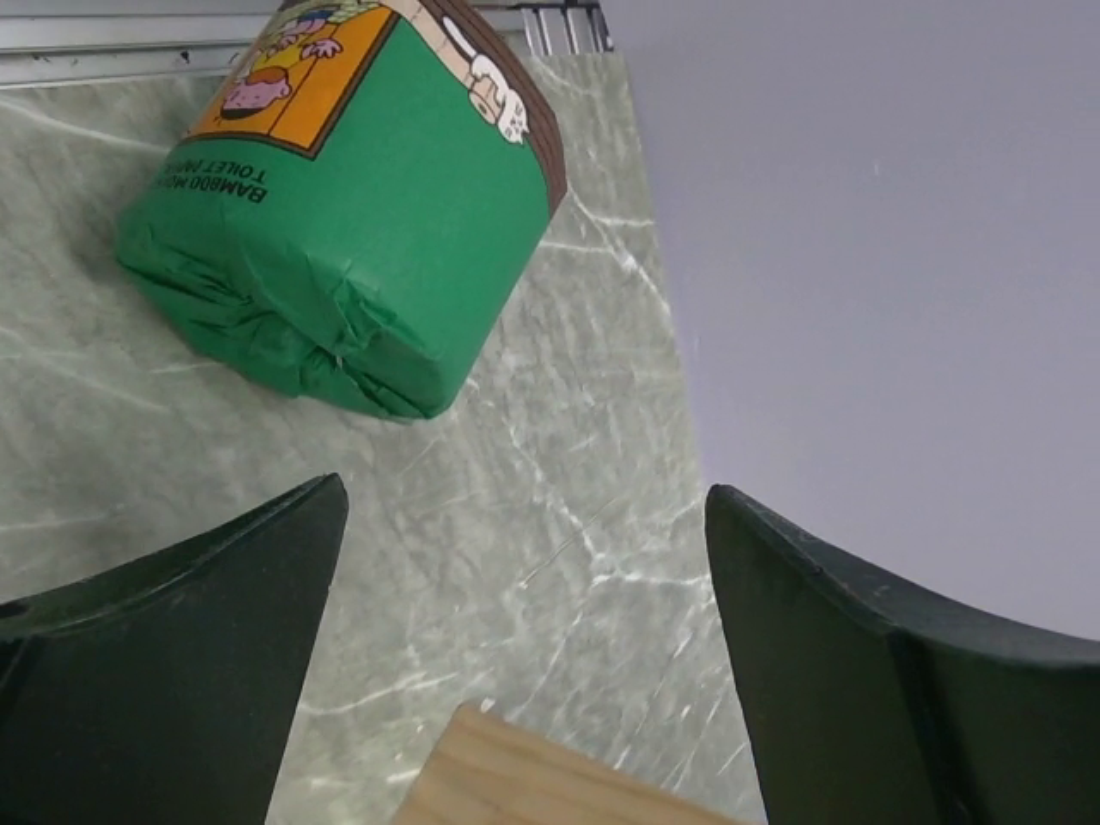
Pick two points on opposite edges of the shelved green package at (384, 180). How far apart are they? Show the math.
Physical size ≈ 14.5 cm
Edges: (239, 369), (496, 35)
Size in pixels = √((496 - 239)² + (369 - 35)²) = 421 px
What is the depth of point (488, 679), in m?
0.373
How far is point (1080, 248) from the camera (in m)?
0.349
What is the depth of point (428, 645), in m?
0.338
